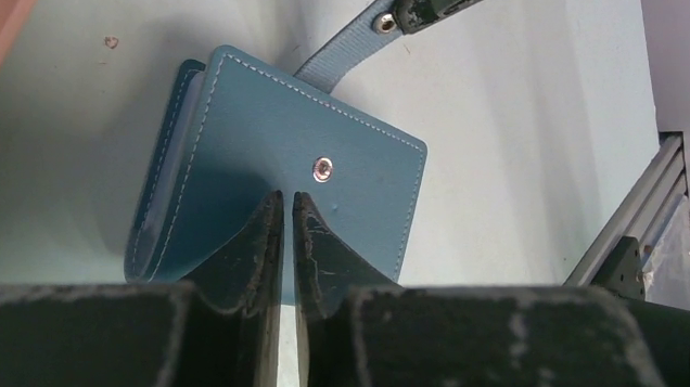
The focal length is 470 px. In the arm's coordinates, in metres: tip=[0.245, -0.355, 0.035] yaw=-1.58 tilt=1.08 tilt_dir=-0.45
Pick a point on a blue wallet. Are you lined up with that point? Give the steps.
Blue wallet: at (285, 155)
Spot straight below the gripper: (240, 197)
Gap right in the picture ≈ 0.001 m
Gap up in the picture ≈ 0.015 m
Picture right, in the arm's axes = (cos(yaw), sin(yaw)) = (cos(-1.58), sin(-1.58)) = (-0.009, -1.000)
Picture up, in the arm's axes = (-sin(yaw), cos(yaw)) = (1.000, -0.009)
Move = gap right * picture right + gap up * picture up = 0.001 * (-0.009, -1.000) + 0.015 * (1.000, -0.009) = (0.015, -0.001) m
Goal = tip + move = (0.245, -0.355) + (0.015, -0.001) = (0.260, -0.356) m
Length of the move = sqrt(0.015^2 + (-0.001)^2) = 0.015 m
Lined up (within 0.02 m)? 0.015 < 0.02, so yes
